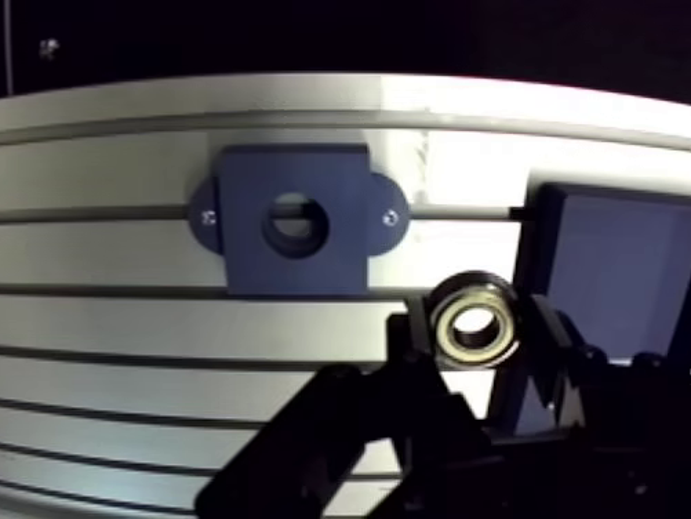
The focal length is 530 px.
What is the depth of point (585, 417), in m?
0.103
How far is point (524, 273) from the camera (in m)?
0.307
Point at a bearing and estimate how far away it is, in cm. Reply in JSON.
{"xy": [475, 330], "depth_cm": 18.7}
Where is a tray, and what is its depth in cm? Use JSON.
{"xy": [628, 262], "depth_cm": 30.3}
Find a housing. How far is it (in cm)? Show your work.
Position in the image: (299, 269)
Edge pixels: (189, 220), (408, 220)
Size in pixels = 408 − 189 = 219 px
True size ≈ 11.8 cm
Depth = focal length × true size ÷ size in pixels = 530 × 11.8 ÷ 219 = 28.6 cm
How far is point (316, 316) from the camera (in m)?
0.310
